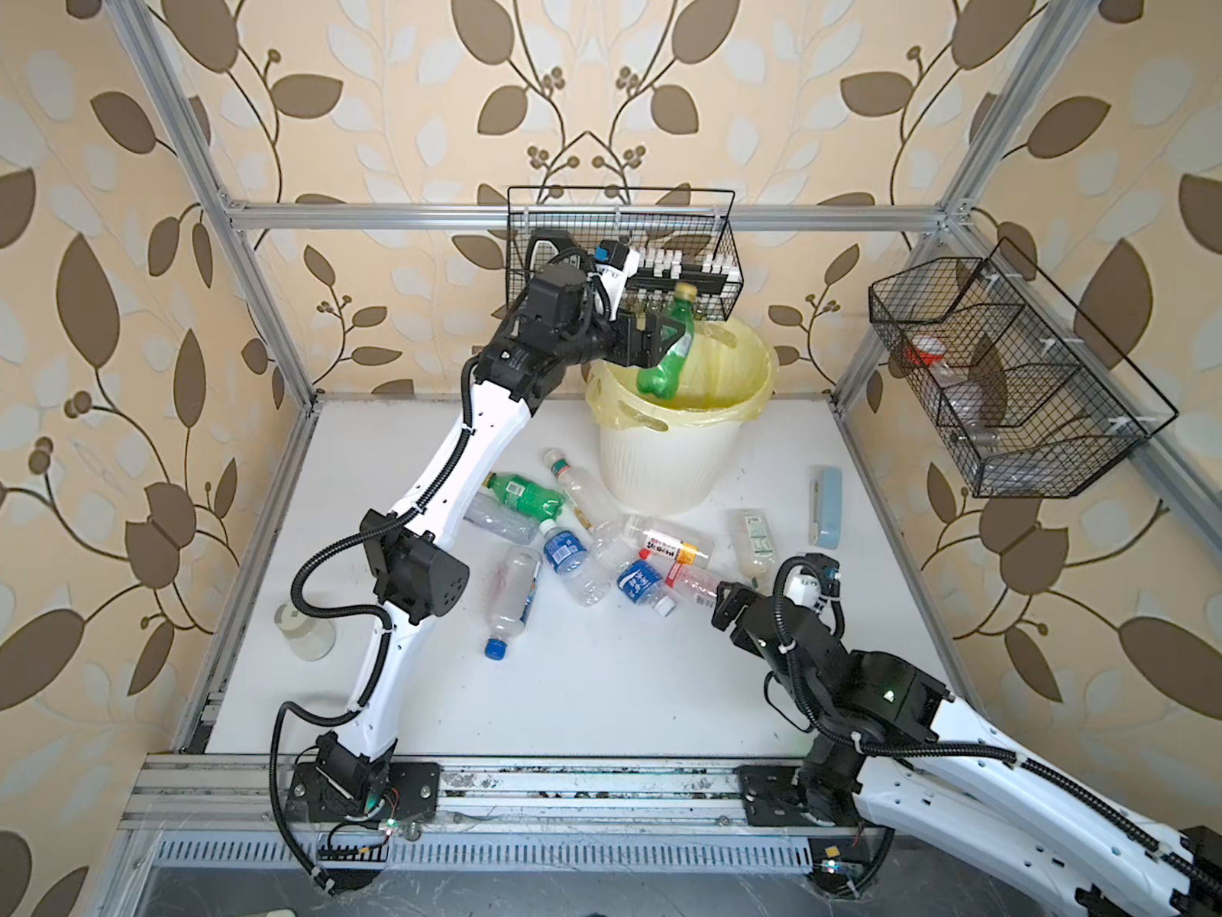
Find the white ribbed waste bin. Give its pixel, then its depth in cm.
(670, 464), 91.6 cm
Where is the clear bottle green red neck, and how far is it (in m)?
(583, 495), 1.026 m
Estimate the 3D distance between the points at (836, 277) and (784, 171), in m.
0.247
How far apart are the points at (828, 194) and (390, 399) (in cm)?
90.6
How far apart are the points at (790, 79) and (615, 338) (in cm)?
46.8
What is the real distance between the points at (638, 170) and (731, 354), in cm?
33.4
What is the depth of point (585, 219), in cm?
91.8
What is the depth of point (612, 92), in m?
0.803
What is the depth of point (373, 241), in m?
0.983
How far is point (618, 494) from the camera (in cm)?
106.0
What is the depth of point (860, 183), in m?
0.903
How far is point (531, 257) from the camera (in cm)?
83.3
